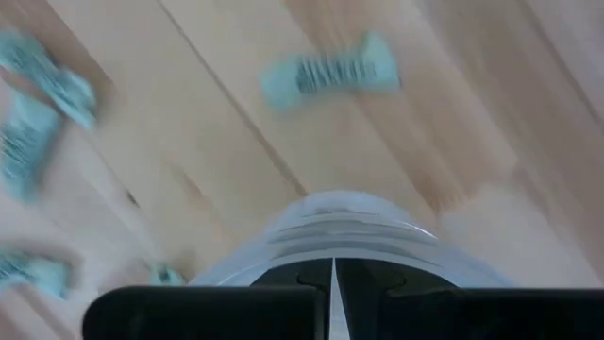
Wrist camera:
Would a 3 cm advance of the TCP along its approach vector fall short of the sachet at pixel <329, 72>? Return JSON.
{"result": true}
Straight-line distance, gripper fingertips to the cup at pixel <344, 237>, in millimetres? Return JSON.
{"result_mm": 23}
